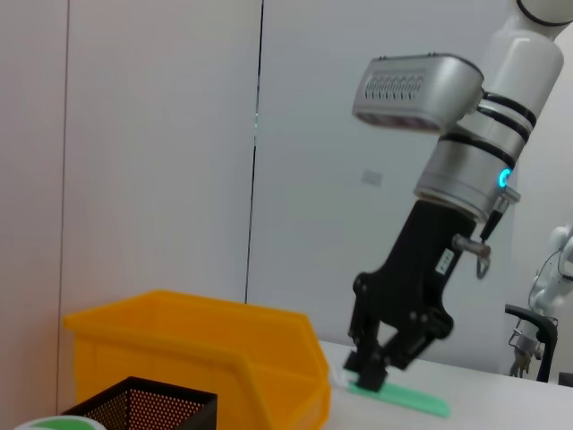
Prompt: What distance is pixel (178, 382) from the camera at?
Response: 45.0cm

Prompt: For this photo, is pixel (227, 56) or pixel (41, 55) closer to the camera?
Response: pixel (41, 55)

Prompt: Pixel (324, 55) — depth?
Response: 85.4cm

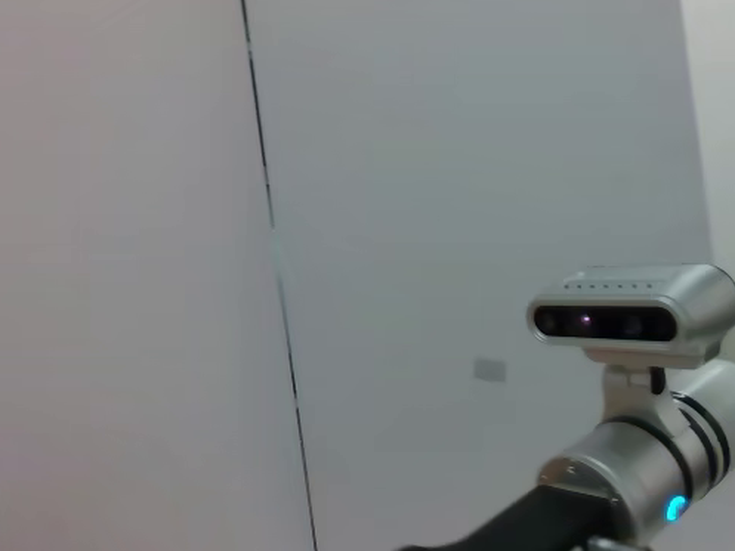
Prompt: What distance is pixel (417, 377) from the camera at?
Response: 85.4cm

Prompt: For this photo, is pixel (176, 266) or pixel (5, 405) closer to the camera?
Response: pixel (5, 405)

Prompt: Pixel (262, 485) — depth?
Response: 81.1cm

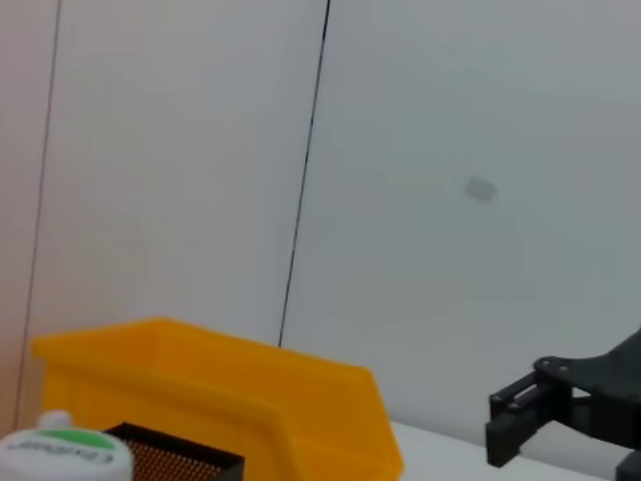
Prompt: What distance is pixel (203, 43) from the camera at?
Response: 70.5cm

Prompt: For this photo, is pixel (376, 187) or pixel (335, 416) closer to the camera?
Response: pixel (335, 416)

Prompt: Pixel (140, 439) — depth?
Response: 40.7cm

